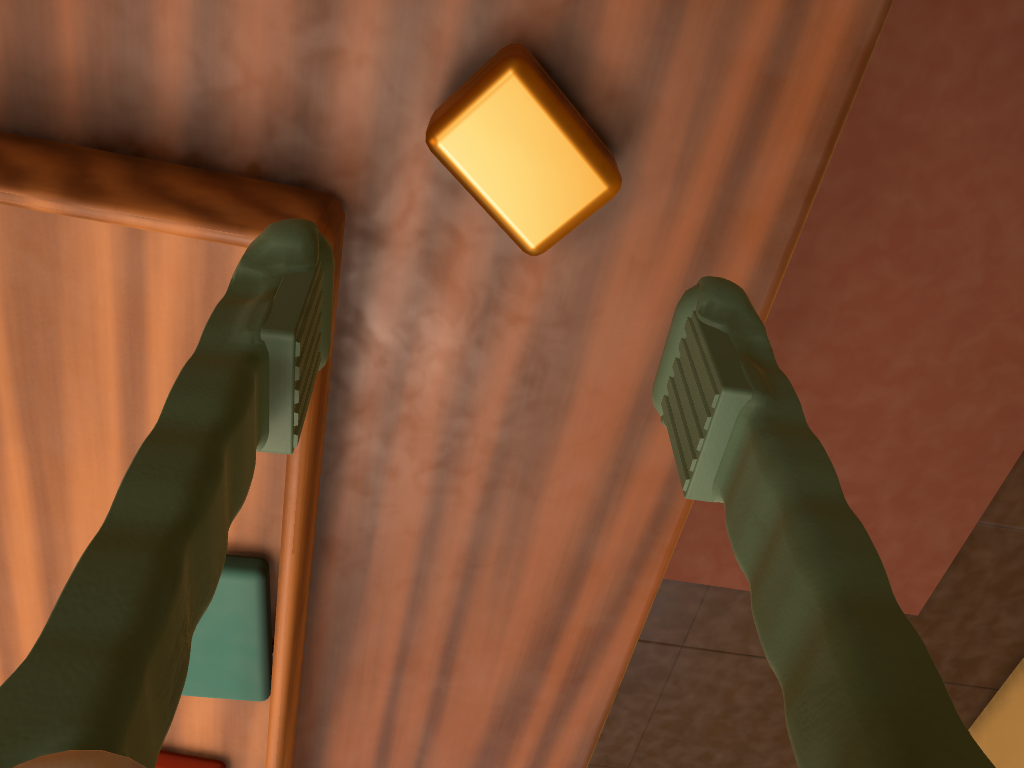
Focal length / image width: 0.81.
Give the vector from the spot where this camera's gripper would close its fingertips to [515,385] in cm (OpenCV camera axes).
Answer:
(0.5, 1.4, 39.5)

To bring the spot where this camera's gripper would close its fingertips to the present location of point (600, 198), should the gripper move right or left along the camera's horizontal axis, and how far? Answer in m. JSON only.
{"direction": "right", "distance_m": 0.050}

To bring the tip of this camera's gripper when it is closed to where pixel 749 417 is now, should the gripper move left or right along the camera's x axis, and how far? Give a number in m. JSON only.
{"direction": "right", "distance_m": 0.043}

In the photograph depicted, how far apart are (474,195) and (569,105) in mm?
70

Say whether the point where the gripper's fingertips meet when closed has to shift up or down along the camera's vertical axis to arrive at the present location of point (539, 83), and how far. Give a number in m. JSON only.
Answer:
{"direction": "up", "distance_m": 0.140}

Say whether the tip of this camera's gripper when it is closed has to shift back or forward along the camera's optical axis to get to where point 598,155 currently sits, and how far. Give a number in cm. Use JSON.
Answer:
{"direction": "forward", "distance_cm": 26.5}

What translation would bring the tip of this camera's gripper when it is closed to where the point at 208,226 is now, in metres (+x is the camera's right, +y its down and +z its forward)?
(-0.154, -0.068, 0.251)

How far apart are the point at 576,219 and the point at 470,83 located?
91 millimetres

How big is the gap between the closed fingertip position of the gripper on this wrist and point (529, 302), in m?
0.36

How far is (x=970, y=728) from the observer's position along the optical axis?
196.1cm

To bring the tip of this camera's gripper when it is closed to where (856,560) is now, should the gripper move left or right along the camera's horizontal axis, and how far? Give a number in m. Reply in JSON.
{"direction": "right", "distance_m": 0.048}

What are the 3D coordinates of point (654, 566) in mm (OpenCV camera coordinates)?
(113, 145, 660)

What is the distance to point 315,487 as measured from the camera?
58.4cm

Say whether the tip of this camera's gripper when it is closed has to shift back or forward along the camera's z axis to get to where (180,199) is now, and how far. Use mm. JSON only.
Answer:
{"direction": "forward", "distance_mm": 267}

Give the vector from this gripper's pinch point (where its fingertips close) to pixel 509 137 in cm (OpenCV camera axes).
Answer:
(0.1, -11.6, 25.7)

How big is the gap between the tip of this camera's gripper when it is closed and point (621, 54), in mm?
335

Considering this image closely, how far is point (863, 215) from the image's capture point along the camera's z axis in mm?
1285

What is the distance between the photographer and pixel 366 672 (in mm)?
725

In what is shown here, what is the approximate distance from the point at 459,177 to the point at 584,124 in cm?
7.4

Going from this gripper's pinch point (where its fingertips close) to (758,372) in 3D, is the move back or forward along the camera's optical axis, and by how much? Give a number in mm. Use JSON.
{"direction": "back", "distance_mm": 26}
